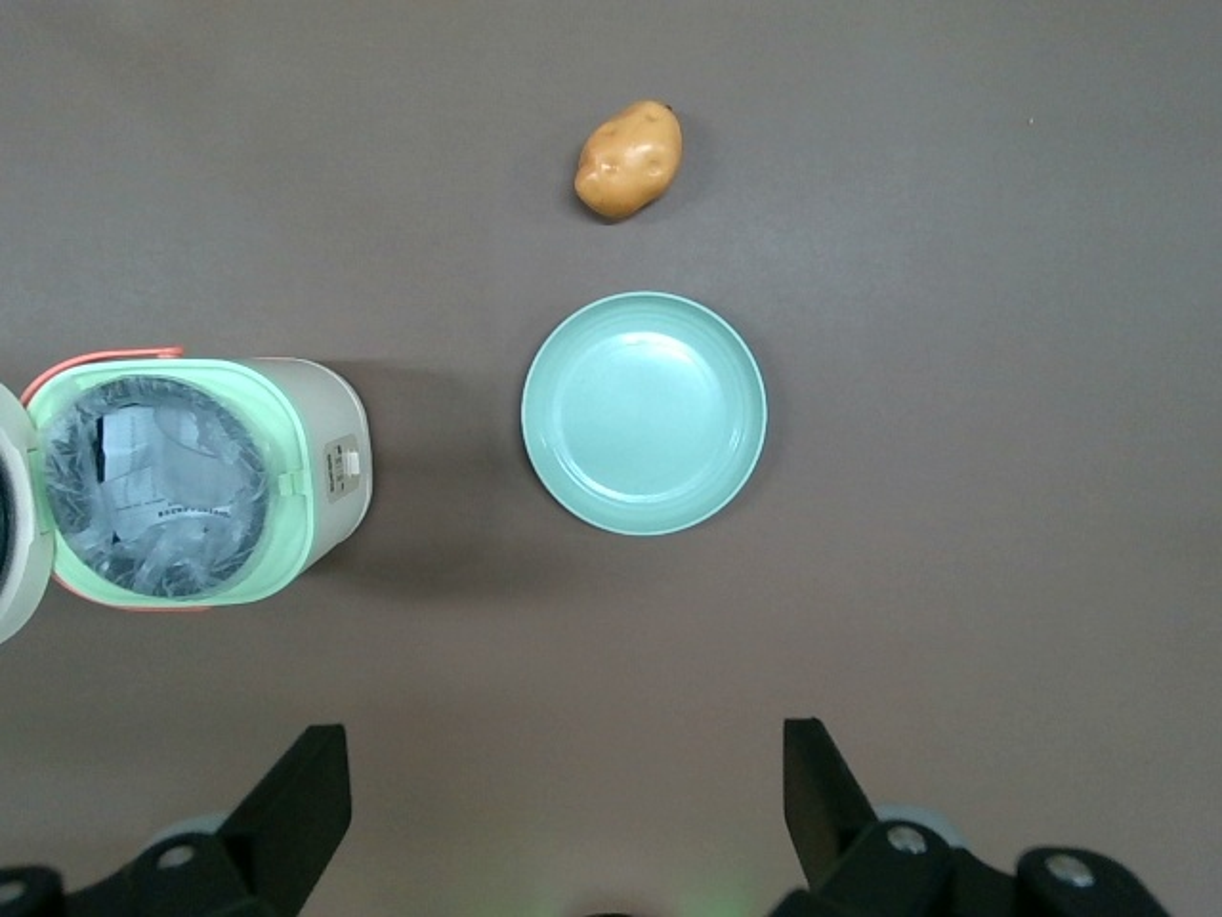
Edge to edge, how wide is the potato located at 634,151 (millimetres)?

88 mm.

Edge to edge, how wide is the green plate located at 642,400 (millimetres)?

198 mm.

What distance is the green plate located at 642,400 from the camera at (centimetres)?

61.0 cm.

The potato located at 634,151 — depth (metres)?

0.534 m.

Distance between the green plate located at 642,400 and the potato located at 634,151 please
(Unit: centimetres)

19.1 cm.

